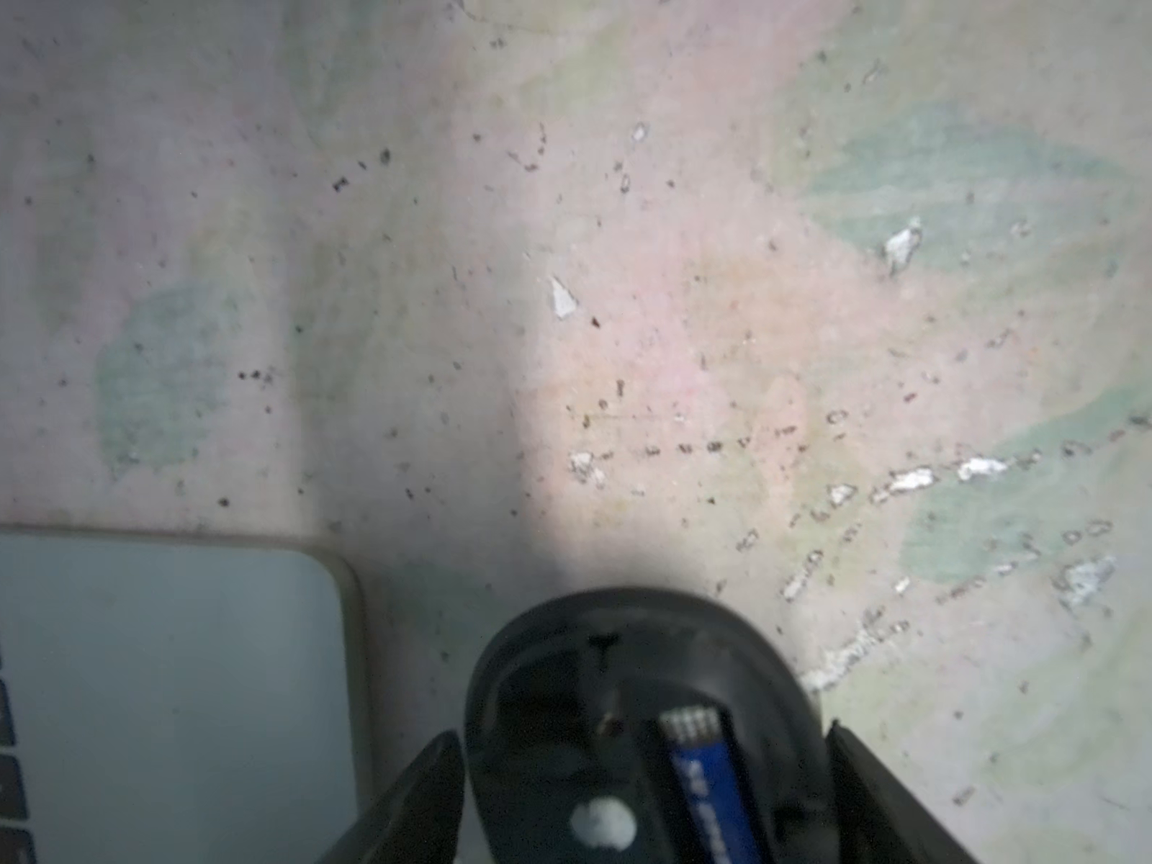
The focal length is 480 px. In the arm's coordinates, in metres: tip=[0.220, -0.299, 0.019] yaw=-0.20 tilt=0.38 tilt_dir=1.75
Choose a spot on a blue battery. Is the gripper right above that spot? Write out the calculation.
Blue battery: at (711, 785)
Spot straight below the gripper: (642, 737)
Offset right in the image ≈ 0.014 m
Offset up in the image ≈ 0.004 m
Image right, in the arm's axes = (cos(yaw), sin(yaw)) = (cos(-0.20), sin(-0.20)) = (0.980, -0.199)
Image up, in the arm's axes = (-sin(yaw), cos(yaw)) = (0.199, 0.980)
Move = offset right * image right + offset up * image up = 0.014 * (0.980, -0.199) + 0.004 * (0.199, 0.980) = (0.015, 0.001) m
Goal = tip + move = (0.220, -0.299) + (0.015, 0.001) = (0.235, -0.298) m
Length of the move = sqrt(0.015^2 + 0.001^2) = 0.015 m
Lined up (within 0.02 m)? 0.015 < 0.02, so yes
